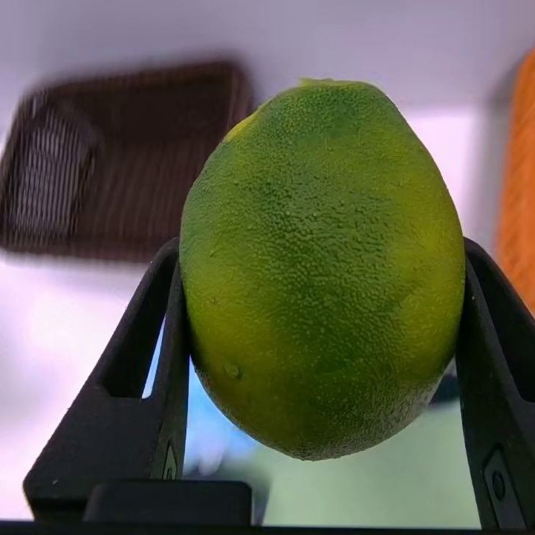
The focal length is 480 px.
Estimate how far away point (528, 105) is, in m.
0.315
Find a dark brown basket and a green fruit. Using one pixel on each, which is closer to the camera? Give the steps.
Dark brown basket: at (116, 136), depth ≈ 57.1 cm
Green fruit: at (324, 246), depth ≈ 8.1 cm
Compare the depths: 8.1 < 57.1
Closer to the camera: green fruit
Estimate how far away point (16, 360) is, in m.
0.573
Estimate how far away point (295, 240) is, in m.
0.082
